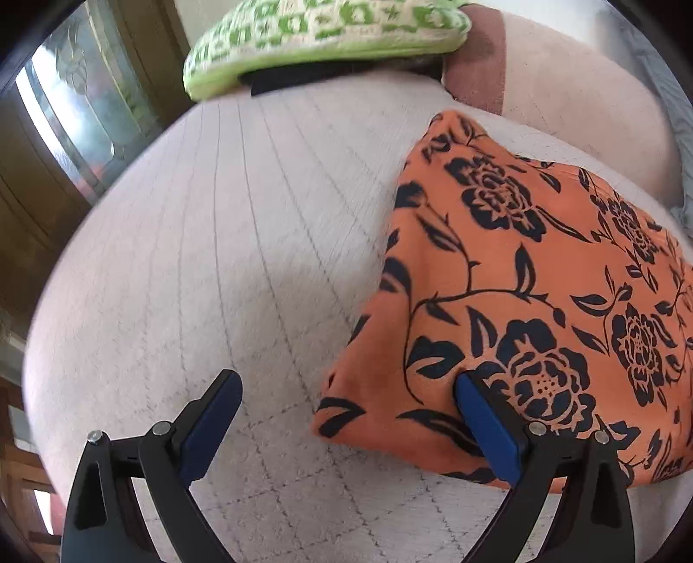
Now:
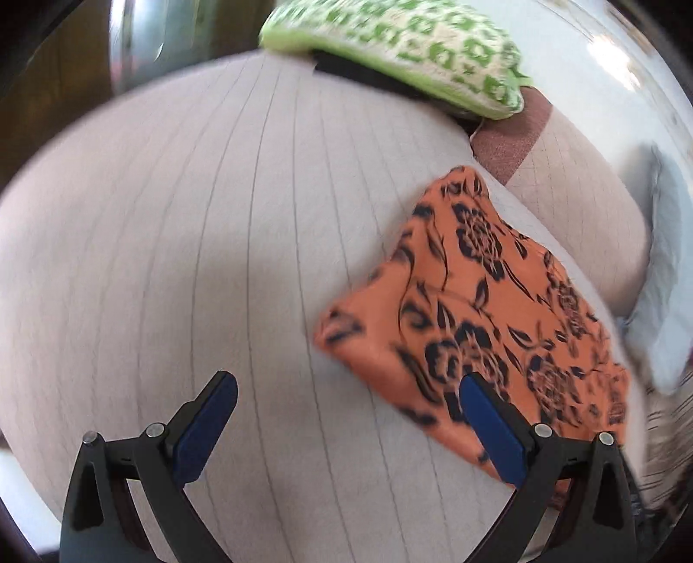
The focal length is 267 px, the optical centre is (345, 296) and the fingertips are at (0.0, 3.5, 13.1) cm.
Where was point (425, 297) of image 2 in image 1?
[445, 316]
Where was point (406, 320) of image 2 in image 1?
[418, 367]
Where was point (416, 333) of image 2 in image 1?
[439, 378]
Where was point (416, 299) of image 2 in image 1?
[430, 328]
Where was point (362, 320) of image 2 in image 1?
[352, 397]
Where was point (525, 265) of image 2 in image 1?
[563, 199]
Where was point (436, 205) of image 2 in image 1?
[423, 178]
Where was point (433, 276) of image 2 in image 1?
[449, 279]
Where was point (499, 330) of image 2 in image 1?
[561, 308]
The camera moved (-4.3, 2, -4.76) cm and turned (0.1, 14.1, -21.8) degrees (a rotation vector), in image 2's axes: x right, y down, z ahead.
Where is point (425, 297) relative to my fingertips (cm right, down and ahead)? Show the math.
In image 1: (445, 316)
Lens distortion: small
Without the rotation = (445, 316) rotated by (-0.1, -14.1, 21.8) degrees = (363, 337)
Disparity in x = 363 - 425 = -62 px
Pixels from centre = 363 - 345 = 18 px
Depth = (focal length * move right - pixels from centre * move ahead) / disparity = (267 * (-4.3) - 18 * (-4.76)) / (-62) = (-1148.1 - (-85.68)) / (-62) = -1062.42 / (-62) = 17.1 cm
Right of the camera ≈ 5.3 cm
Down from the camera ≈ 0.0 cm
Offset = (right, down, depth) - fingertips = (5.3, 0.0, 17.1) - (0.0, 3.5, 13.1) = (5.3, -3.5, 4.0) cm
Between the fingers? no
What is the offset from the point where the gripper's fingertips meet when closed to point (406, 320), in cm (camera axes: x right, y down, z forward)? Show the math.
In image 1: (418, 367)
Lens distortion: small
Without the rotation = (418, 367) rotated by (-0.1, -14.1, 21.8) degrees = (322, 375)
Disparity in x = 322 - 406 = -84 px
Pixels from centre = 322 - 345 = -23 px
Depth = (focal length * move right - pixels from centre * move ahead) / disparity = (267 * (-4.3) - (-23) * (-4.76)) / (-84) = (-1148.1 - 109.48) / (-84) = -1257.58 / (-84) = 15.0 cm
Right of the camera = (x - centre x) * depth / focal length = (406 - 345) * 15.0 / 267 = 3.4 cm
Down from the camera = (y - centre y) * depth / focal length = (320 - 296) * 15.0 / 267 = 1.3 cm
Offset = (right, down, depth) - fingertips = (3.4, 1.3, 15.0) - (0.0, 3.5, 13.1) = (3.4, -2.2, 1.9) cm
Between the fingers? no
